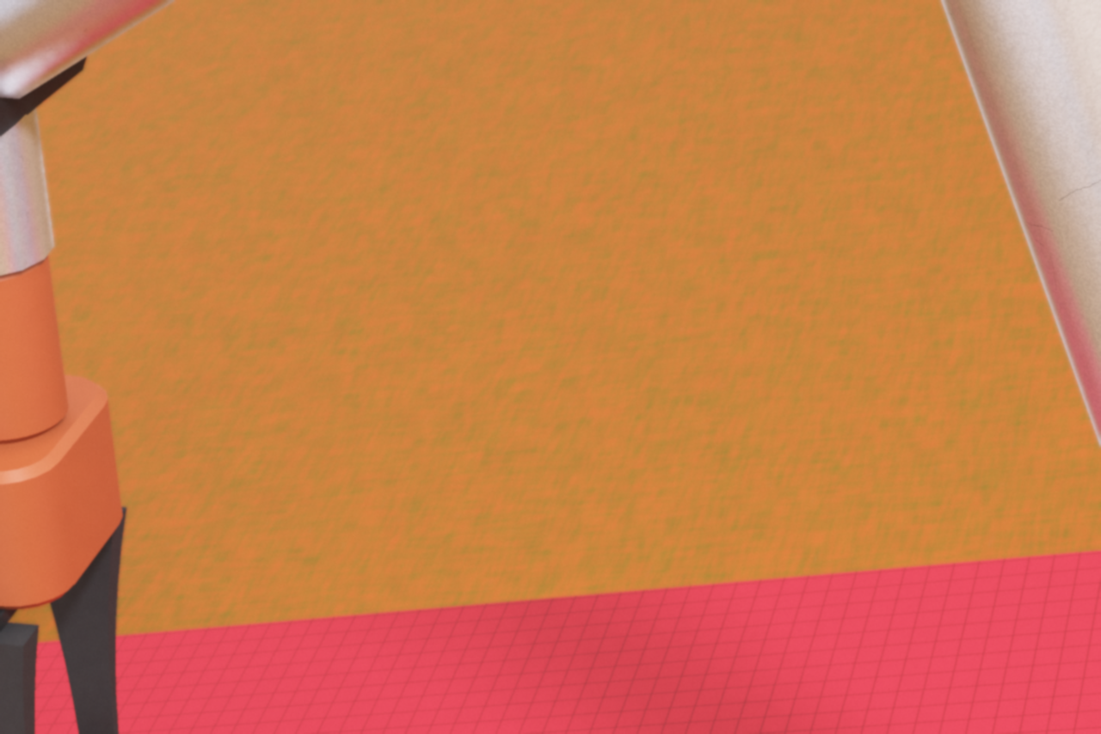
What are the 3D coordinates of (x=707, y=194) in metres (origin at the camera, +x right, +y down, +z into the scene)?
(0.176, -0.193, 3.427)

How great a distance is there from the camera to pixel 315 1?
4.319m

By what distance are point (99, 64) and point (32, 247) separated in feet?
11.127

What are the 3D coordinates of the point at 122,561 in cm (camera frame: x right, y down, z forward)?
(-42.9, 19.5, 307.2)

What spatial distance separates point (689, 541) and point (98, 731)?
1.690m

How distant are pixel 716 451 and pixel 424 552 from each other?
0.971ft

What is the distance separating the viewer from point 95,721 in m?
1.143

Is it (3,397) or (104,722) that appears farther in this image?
(104,722)

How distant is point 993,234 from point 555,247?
52.2 cm

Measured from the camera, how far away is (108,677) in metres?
1.133

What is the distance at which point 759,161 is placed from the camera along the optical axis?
3.465 m

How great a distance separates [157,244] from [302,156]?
0.231 metres

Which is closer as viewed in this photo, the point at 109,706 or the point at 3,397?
the point at 3,397

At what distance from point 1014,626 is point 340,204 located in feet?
8.137

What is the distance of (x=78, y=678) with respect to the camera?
113.6 cm

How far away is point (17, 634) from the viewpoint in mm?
1036

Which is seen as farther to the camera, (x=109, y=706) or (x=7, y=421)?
(x=109, y=706)

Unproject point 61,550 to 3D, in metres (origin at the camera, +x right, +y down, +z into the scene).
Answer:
(-0.165, 0.062, 1.036)

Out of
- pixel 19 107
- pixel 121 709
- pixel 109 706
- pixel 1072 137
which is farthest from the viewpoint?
pixel 121 709

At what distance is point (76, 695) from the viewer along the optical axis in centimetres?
114.0

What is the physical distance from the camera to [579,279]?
10.935 feet

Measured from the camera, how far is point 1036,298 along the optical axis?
3018 millimetres

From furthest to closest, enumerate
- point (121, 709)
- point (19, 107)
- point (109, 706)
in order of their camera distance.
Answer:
1. point (121, 709)
2. point (109, 706)
3. point (19, 107)
